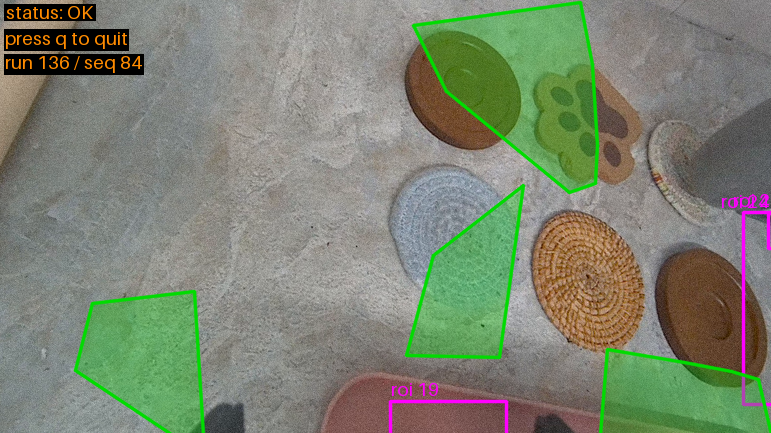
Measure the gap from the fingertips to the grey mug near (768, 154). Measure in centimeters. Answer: 39.6 cm.
